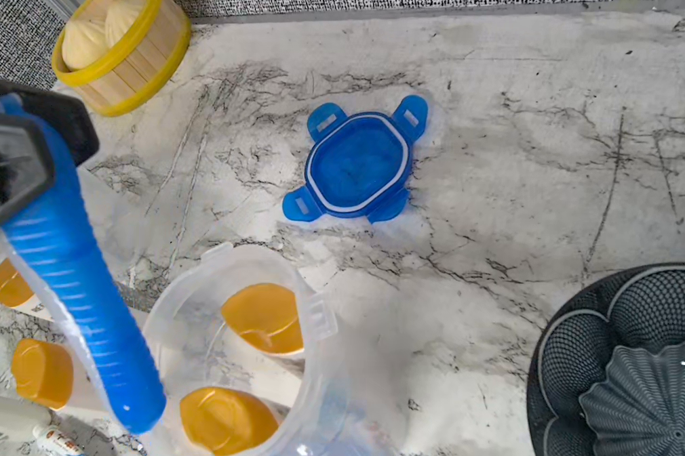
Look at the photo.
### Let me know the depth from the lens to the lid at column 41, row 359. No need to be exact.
24 centimeters

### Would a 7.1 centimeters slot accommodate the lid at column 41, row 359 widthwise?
Yes

